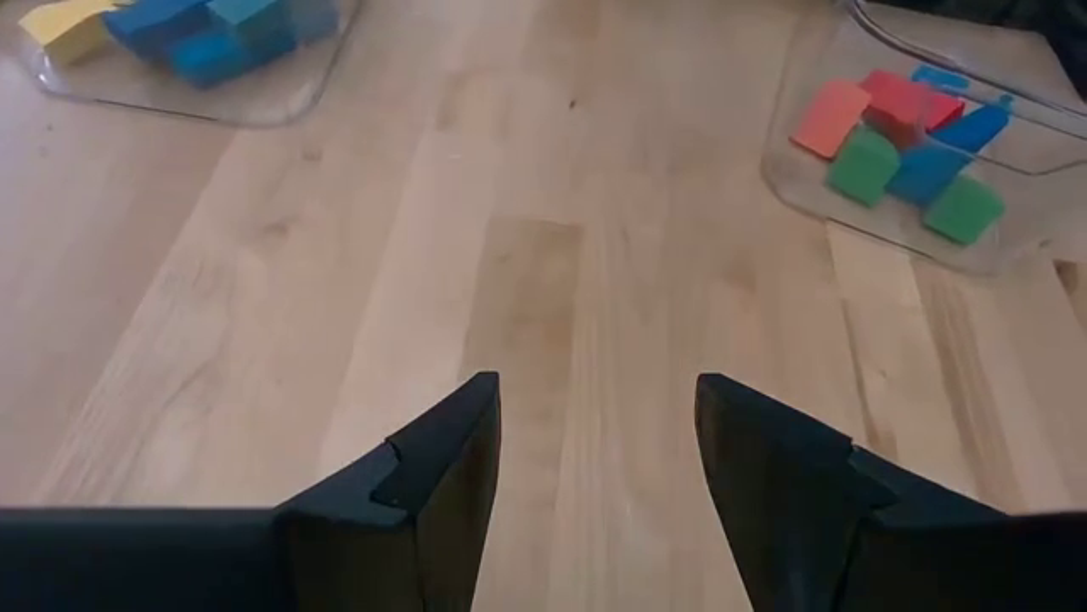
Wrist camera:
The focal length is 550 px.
Q: How long is the red block at pixel <836, 109> in reality (mm)?
A: 45
Q: the red block at pixel <836, 109>, width
Report lengths in mm.
A: 29
